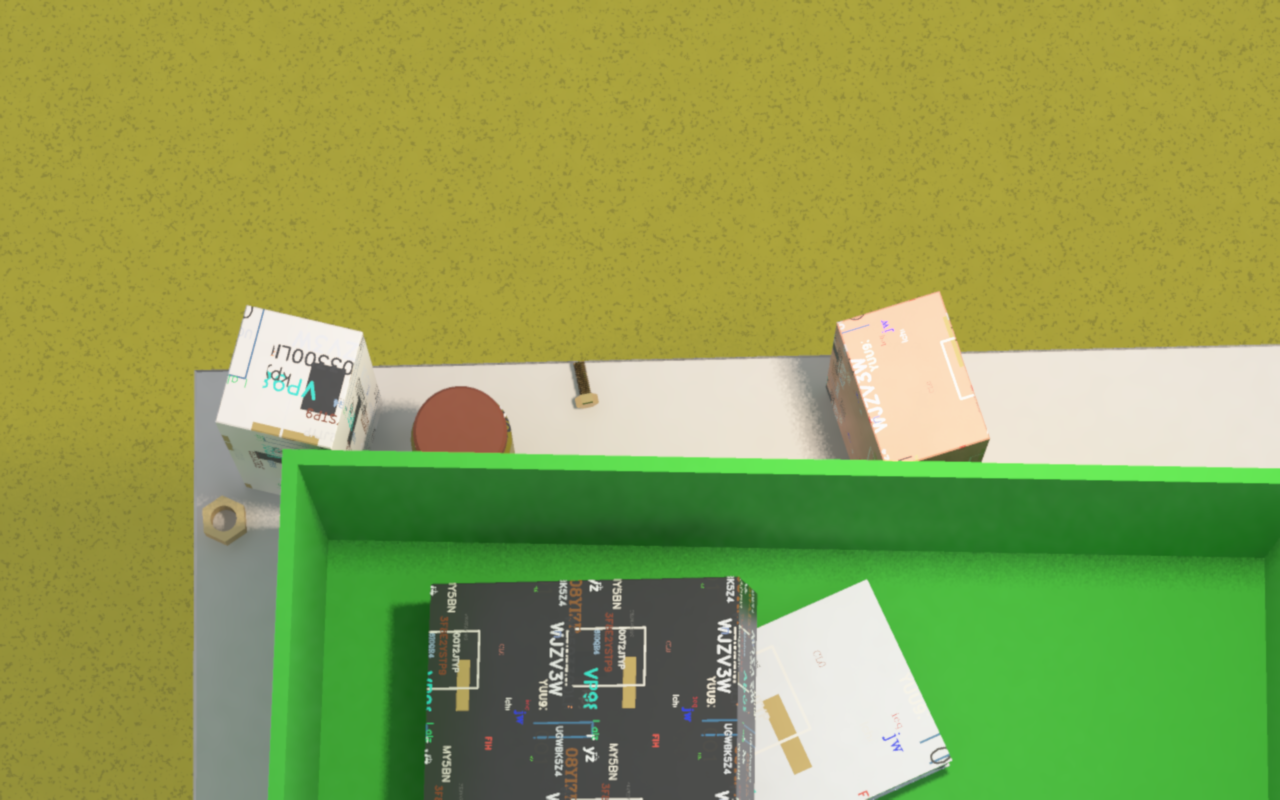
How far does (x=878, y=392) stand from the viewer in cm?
233.7

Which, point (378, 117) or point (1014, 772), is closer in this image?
point (1014, 772)

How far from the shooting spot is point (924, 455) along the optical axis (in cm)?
232.8

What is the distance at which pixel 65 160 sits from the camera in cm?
353.2

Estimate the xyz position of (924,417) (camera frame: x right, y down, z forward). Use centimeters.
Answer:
(16.7, 1.0, 233.3)

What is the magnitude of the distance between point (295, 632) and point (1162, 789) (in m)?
0.553

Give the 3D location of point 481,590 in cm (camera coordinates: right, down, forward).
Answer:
(-9.6, 11.5, 241.2)

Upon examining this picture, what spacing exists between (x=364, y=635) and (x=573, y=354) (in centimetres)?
104.5

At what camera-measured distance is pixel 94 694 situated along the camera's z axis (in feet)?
11.224

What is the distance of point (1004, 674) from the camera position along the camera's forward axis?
2459 mm

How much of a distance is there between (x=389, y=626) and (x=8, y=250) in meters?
1.152

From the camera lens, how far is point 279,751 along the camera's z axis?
2.231 metres

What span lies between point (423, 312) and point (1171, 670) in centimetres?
118.7

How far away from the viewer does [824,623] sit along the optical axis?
2444 mm

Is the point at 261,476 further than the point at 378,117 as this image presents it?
No

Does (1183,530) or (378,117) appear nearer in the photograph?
(1183,530)

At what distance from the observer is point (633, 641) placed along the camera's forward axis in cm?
238.3

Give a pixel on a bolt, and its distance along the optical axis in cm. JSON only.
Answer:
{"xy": [584, 387], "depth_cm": 249.6}

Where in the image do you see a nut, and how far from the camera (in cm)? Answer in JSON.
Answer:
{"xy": [215, 509], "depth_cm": 247.6}
